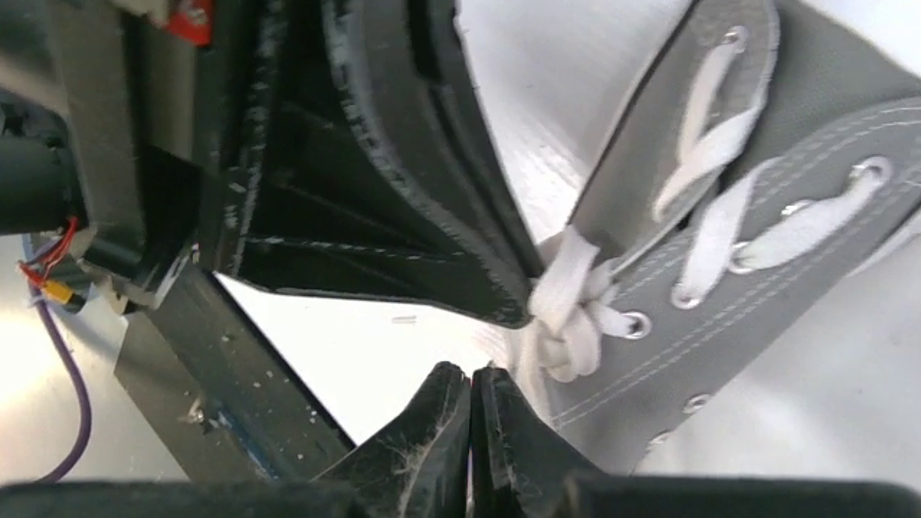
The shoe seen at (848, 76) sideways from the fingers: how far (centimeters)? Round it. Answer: 9 centimeters to the right.
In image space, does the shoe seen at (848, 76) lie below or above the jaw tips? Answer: Above.
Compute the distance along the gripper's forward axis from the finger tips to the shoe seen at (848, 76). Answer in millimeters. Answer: About 48 millimeters.
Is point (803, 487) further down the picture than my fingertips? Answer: Yes.
